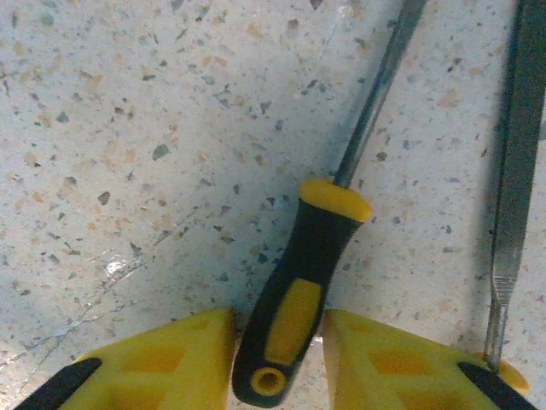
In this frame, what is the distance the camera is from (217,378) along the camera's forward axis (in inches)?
2.85

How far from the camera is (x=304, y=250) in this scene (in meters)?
0.077

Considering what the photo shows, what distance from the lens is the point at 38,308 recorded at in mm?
90

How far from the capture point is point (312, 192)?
0.247 feet

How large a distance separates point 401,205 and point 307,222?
0.089 ft

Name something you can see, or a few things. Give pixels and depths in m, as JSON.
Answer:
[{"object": "black-and-yellow-handled screwdriver", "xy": [294, 312], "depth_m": 0.079}]

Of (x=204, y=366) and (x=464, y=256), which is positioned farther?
(x=464, y=256)

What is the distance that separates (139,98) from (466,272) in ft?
0.314

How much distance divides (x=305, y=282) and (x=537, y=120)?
67 mm

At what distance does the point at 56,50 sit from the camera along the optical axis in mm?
73

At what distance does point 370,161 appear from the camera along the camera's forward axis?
8.2 centimetres

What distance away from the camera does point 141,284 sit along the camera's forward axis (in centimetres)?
8.9

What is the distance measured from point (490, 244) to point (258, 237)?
0.062m

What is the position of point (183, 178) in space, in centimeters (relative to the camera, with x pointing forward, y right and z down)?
(8.2, -2.2, -0.6)

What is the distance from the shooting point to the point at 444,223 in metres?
0.087

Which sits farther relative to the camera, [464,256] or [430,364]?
[464,256]

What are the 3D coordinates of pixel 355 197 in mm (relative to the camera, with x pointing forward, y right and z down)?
(75, 19, -2)
